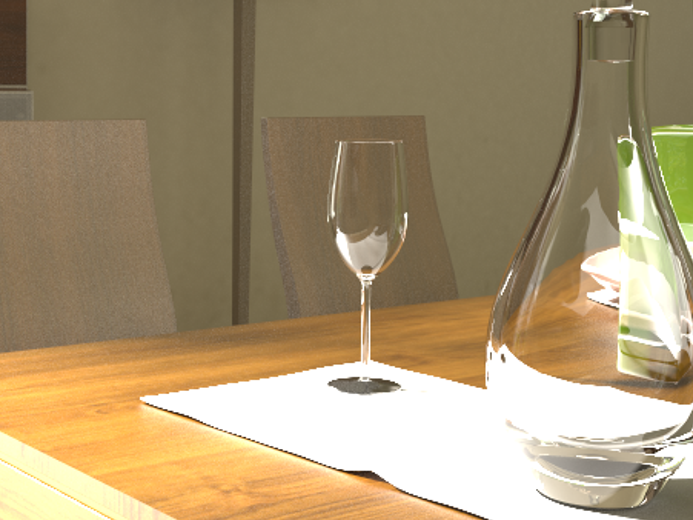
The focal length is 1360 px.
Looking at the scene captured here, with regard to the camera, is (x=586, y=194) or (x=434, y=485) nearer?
(x=586, y=194)

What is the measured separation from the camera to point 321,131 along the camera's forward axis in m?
2.20

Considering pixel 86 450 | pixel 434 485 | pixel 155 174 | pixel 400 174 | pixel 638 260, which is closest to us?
pixel 638 260

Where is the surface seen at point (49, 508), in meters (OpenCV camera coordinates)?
(-0.23, 0.19, 1.06)

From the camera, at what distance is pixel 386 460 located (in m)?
1.05

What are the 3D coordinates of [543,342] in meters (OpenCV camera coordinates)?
(0.13, 0.05, 0.92)

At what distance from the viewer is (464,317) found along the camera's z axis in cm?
170

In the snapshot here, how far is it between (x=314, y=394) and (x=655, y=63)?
4544 millimetres

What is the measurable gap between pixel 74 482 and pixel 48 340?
0.83 meters

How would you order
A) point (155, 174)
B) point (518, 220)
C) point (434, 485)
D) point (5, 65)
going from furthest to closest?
point (518, 220)
point (155, 174)
point (5, 65)
point (434, 485)

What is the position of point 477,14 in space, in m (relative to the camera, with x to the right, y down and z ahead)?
(0.46, -0.87, 4.86)

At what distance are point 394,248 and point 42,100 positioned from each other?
2719 mm

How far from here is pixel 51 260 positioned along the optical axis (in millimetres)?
1851

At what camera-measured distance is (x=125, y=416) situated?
1.17m

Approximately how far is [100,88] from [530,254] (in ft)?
10.2

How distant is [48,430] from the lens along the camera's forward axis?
1.12 metres

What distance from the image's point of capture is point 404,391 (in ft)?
4.22

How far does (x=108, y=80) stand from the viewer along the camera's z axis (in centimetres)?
392

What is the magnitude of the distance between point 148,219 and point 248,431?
0.89 meters

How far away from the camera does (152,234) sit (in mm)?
1965

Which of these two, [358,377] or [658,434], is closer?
[658,434]

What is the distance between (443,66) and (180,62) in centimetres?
110
